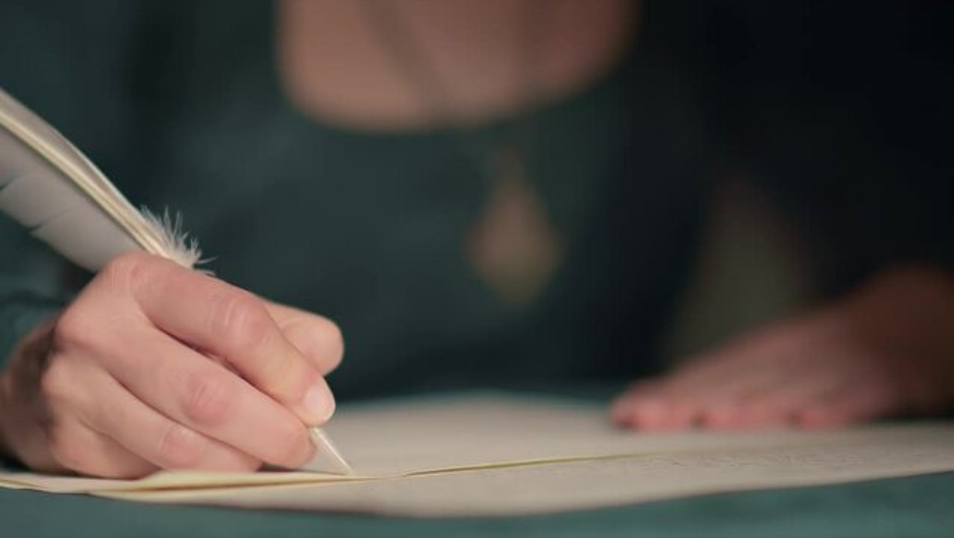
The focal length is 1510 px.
the gold pendant estimated length (centimeters): 6.3
estimated depth of the gold pendant (centimeters): 61.5
the gold pendant physical width (centimeters): 3.6
